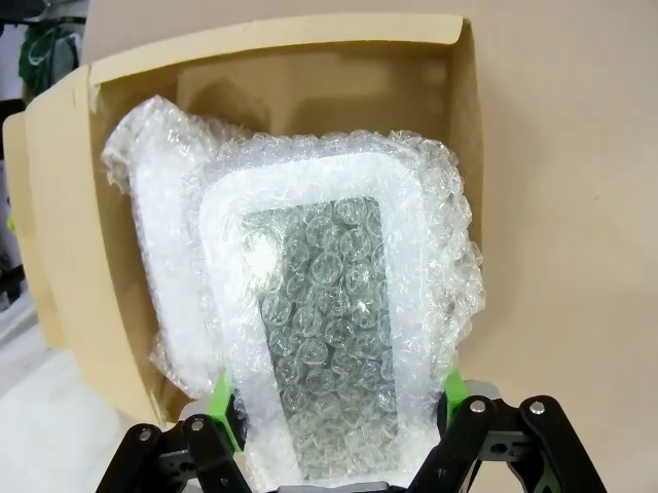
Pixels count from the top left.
Where along the depth axis is the spot at (403, 149), counting from the camera (inches)? Reply in plain English.
Close to 4 in.
Is the gap between the camera and the spot at (70, 37) smaller than 18 in?
No
At what distance from the camera does the spot at (88, 40) appear (inches)? Reply in plain English.
I'd say 9 in.
please estimate depth for the spot at (545, 183)
Use inches. Reply in plain English.
8 in or so.
Which of the two, the spot at (653, 299) or the spot at (40, 262), is further from the camera? Reply in plain English.
The spot at (40, 262) is further away.
Estimate, in the real 3D scene, the distance from the spot at (70, 37) to the spot at (403, 149). Use inches. Reply in plain English.
I get 60 in.
What's the distance to the spot at (279, 472) from the camera position (inches)? Reply in plain English.
Around 5 in.
Find the real distance, not the image one, between the spot at (40, 262) and the spot at (653, 299). Use inches. Reply in plain English.
I'd say 20 in.
